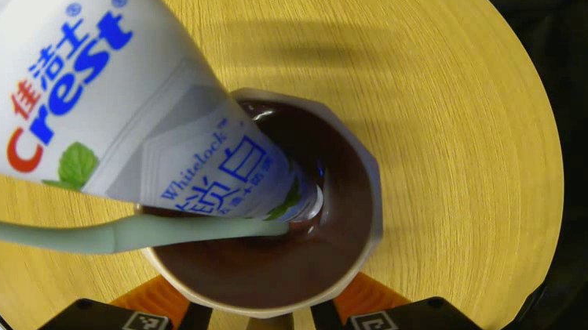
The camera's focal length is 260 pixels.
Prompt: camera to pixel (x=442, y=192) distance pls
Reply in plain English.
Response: It's 220 millimeters away.

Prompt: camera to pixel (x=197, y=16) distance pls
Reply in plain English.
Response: It's 198 millimeters away.

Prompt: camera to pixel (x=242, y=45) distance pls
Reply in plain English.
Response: It's 207 millimeters away.

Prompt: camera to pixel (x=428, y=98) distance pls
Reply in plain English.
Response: It's 230 millimeters away.

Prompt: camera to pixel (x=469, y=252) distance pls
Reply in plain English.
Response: It's 218 millimeters away.

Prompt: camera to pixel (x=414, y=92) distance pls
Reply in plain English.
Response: It's 228 millimeters away.

